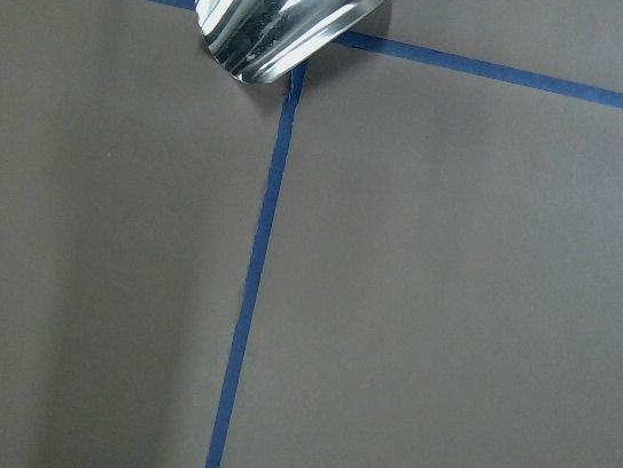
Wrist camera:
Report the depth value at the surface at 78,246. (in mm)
roughly 357 mm
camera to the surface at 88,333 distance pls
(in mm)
roughly 362 mm
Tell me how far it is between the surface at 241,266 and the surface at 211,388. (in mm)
roughly 87 mm
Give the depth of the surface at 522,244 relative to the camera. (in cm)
roughly 37.1 cm
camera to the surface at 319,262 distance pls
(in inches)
roughly 14.4 in
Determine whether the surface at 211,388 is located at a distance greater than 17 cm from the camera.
yep
